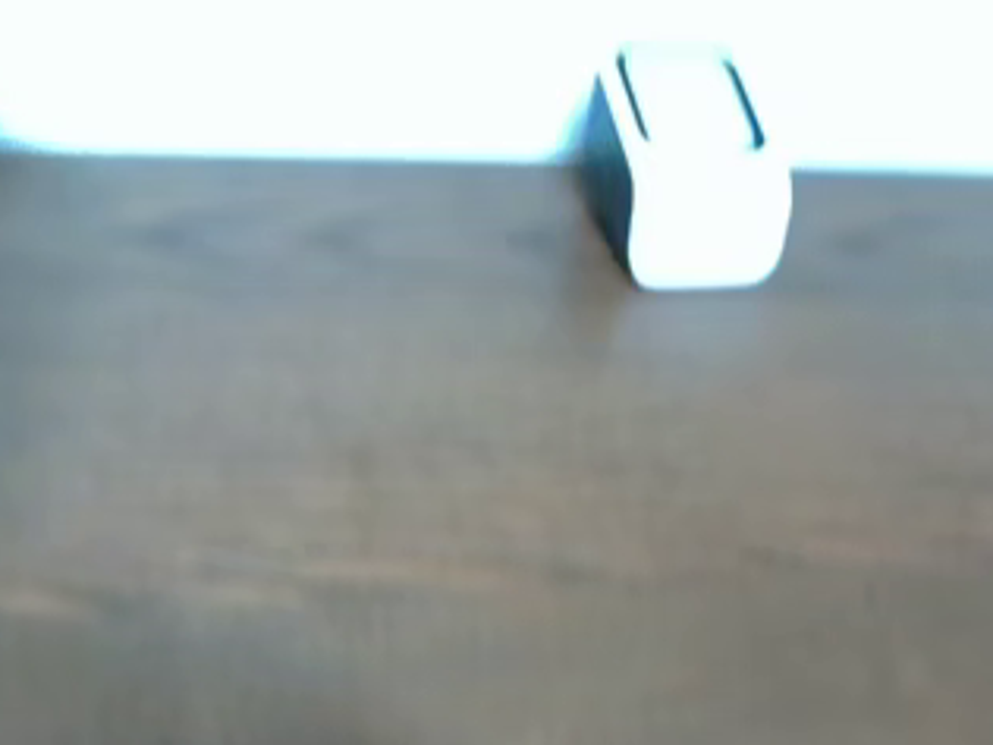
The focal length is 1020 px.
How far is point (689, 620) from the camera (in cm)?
38.7
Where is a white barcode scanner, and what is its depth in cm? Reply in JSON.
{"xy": [683, 165], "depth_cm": 51.4}
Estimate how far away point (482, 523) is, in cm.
41.0
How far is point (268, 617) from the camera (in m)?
0.366
